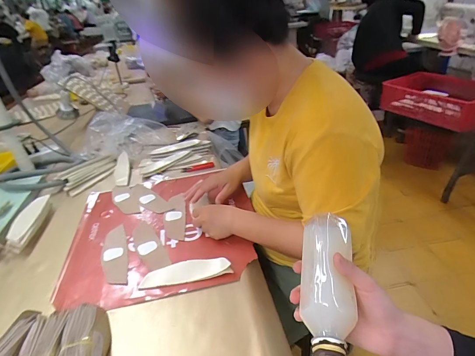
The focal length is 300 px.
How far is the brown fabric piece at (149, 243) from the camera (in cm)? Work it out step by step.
Edges: (138, 224), (163, 267)
Actual span ≈ 10.7 cm
Span in pixels = √((163 - 138)² + (267 - 224)²) = 50 px
Depth = focal length · actual span / span in pixels = 300 · 10.7 / 50 = 64.2 cm
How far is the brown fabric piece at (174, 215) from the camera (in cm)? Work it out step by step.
Edges: (177, 194), (174, 240)
Actual span ≈ 10.9 cm
Span in pixels = √((177 - 174)² + (240 - 194)²) = 46 px
Depth = focal length · actual span / span in pixels = 300 · 10.9 / 46 = 71.1 cm
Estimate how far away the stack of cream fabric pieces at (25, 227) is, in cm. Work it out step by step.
Edges: (47, 194), (8, 250)
Actual span ≈ 16.2 cm
Span in pixels = √((47 - 8)² + (250 - 194)²) = 68 px
Depth = focal length · actual span / span in pixels = 300 · 16.2 / 68 = 71.5 cm
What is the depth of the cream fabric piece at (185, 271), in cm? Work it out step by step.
Edges: (142, 279), (231, 264)
Actual span ≈ 17.0 cm
Span in pixels = √((231 - 142)² + (279 - 264)²) = 90 px
Depth = focal length · actual span / span in pixels = 300 · 17.0 / 90 = 56.7 cm
